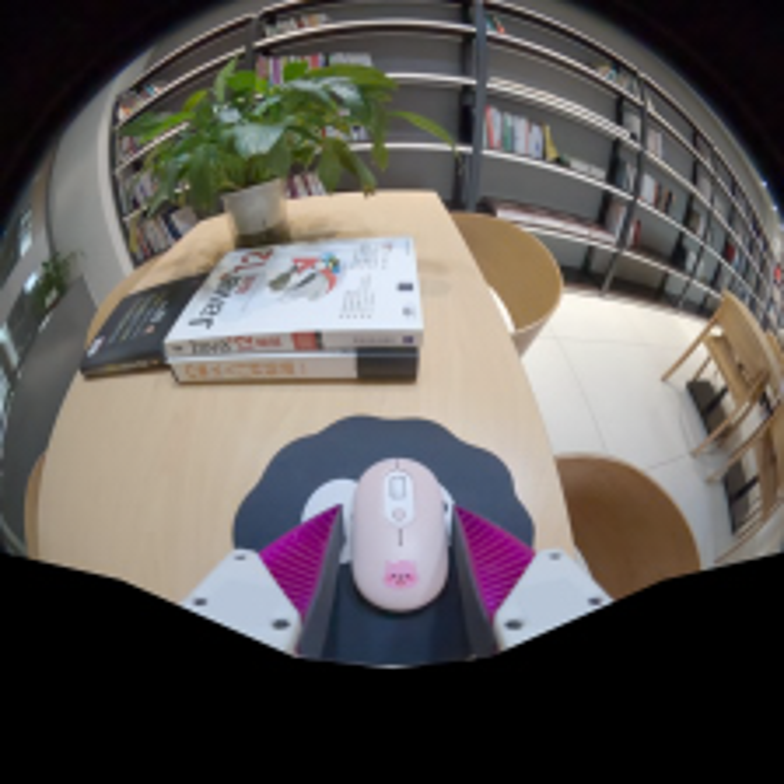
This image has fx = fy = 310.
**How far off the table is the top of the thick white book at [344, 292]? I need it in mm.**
Its top is 53 millimeters up.

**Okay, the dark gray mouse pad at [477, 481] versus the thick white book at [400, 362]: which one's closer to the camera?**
The closer one is the dark gray mouse pad.

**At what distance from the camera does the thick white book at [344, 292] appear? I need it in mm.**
Around 286 millimeters.

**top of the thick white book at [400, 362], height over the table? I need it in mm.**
It reaches 30 millimeters.

